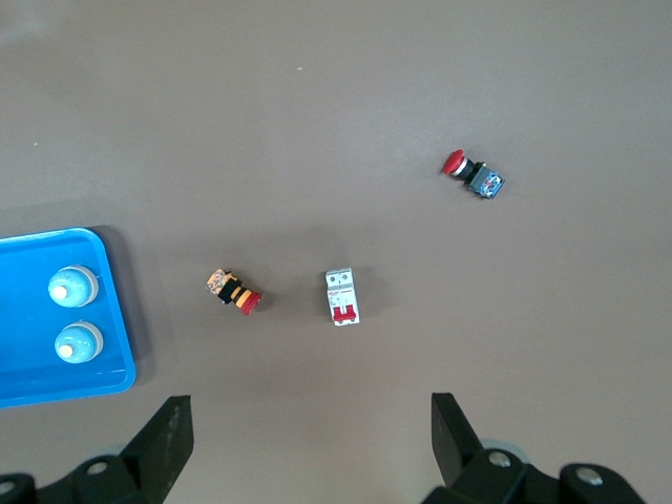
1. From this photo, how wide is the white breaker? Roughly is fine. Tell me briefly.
Something like 4 cm.
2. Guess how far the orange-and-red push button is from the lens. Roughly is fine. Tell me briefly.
Somewhere near 59 cm.
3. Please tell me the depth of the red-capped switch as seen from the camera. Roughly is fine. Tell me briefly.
Roughly 55 cm from the viewpoint.
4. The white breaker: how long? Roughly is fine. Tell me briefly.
It comes to about 8 cm.
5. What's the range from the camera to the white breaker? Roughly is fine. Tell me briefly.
That's 55 cm.
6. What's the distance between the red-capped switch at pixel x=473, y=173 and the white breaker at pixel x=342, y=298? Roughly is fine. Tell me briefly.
Roughly 25 cm.
